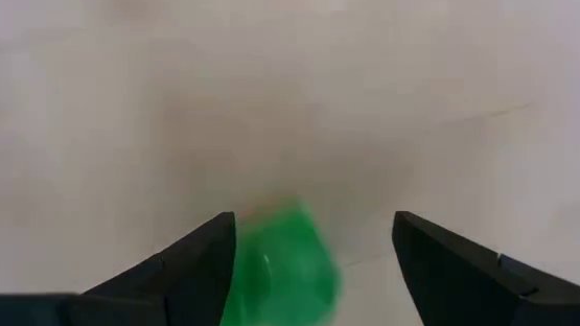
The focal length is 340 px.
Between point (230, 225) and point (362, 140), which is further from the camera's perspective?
point (362, 140)

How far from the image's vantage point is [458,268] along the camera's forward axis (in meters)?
0.07

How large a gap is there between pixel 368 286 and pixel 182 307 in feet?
0.28

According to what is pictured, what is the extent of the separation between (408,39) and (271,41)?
0.05m

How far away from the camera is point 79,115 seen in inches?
4.19

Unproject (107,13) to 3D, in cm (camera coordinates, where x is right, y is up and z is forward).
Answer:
(-5.6, 4.6, 10.2)

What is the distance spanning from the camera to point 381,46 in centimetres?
11.5

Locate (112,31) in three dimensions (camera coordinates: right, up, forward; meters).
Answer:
(-0.055, 0.041, 0.103)

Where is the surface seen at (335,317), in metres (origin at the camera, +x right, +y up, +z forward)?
(0.018, -0.060, 0.132)

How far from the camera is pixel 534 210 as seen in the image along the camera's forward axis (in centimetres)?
13.3

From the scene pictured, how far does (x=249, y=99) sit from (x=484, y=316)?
8.6 centimetres

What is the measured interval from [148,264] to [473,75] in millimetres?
119

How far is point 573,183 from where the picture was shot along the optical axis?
0.13 metres

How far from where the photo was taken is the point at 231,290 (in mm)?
123

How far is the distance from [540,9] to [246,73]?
0.343ft

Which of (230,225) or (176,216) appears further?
(176,216)

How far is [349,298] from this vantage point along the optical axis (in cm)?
13.0

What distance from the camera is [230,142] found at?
0.11 metres

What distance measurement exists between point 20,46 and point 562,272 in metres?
0.21

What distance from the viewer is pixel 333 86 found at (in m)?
0.12
